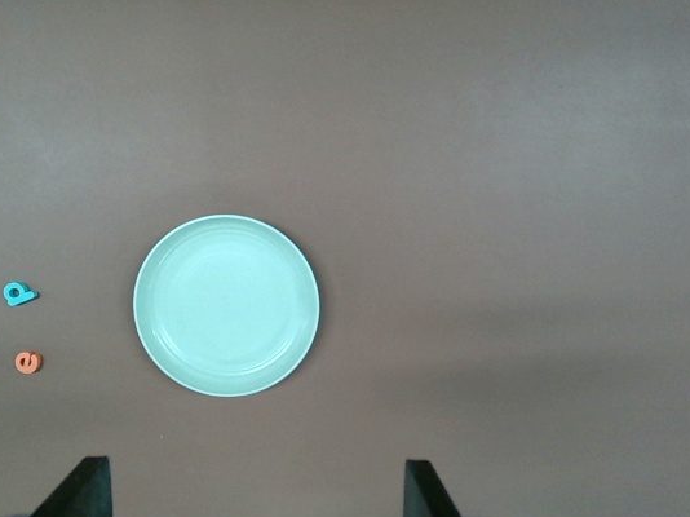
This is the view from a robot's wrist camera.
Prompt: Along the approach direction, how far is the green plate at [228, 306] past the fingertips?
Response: 39.6cm

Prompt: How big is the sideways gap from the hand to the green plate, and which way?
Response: Left 6.0cm

